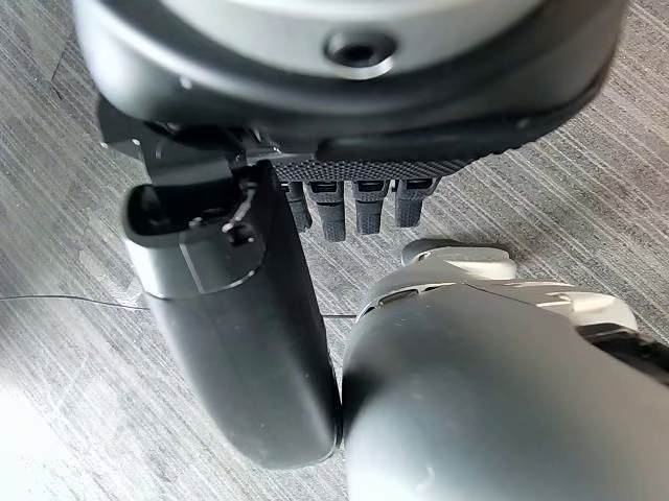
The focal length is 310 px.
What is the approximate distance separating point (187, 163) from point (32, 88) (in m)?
1.088

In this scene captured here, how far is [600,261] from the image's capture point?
0.565 metres

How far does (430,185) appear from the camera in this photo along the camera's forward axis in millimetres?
151

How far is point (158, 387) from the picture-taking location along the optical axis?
0.763 meters

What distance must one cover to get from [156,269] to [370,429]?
0.234ft

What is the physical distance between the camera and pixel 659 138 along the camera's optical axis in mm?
526

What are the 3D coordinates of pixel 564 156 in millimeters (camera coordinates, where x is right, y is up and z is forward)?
(407, 186, 557)

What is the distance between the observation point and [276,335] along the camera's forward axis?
0.079 m

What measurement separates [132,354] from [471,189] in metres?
0.855

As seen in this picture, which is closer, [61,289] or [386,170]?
[386,170]

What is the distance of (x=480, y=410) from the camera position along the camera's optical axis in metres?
0.087

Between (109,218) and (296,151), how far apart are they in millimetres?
856

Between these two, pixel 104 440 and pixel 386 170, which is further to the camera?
pixel 104 440

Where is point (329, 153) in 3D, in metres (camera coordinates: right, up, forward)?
(-0.001, 0.023, 0.068)

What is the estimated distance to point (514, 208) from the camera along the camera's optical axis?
0.583 metres

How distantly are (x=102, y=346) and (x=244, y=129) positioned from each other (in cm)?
95.8

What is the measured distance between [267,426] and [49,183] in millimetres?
1013

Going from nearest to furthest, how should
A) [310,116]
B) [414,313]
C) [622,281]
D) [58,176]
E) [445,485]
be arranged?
[310,116] < [445,485] < [414,313] < [622,281] < [58,176]

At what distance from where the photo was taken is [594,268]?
56.9 centimetres

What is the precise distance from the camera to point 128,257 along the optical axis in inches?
29.09

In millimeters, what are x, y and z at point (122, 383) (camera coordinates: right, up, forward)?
(-531, -308, 793)

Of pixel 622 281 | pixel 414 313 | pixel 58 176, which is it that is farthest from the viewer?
pixel 58 176

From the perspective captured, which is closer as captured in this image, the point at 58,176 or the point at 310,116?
the point at 310,116
